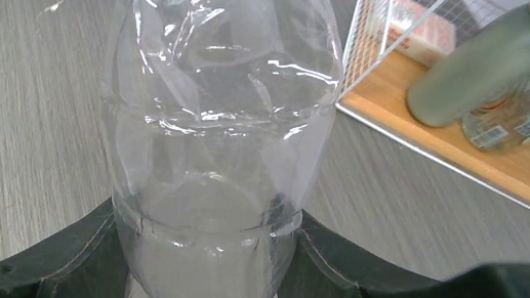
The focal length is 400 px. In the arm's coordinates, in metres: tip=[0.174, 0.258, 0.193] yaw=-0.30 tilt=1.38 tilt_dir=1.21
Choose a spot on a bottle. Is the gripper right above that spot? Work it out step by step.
Bottle: pixel (484, 67)
Where the gripper would land: (136, 283)
Offset right in the image ≈ 0.290 m
Offset up in the image ≈ 0.193 m
Image right, in the arm's axes = (cos(yaw), sin(yaw)) = (cos(-0.30), sin(-0.30)) = (0.955, -0.296)
Image up, in the arm's axes = (-sin(yaw), cos(yaw)) = (0.296, 0.955)
Move = offset right × image right + offset up × image up = 0.290 × (0.955, -0.296) + 0.193 × (0.296, 0.955) = (0.334, 0.098) m
Goal = tip + move = (0.174, 0.258) + (0.334, 0.098) = (0.508, 0.356) m
Distance to move = √(0.334² + 0.098²) = 0.348 m
Lined up (within 0.02 m)? 0.348 ≥ 0.02, so no
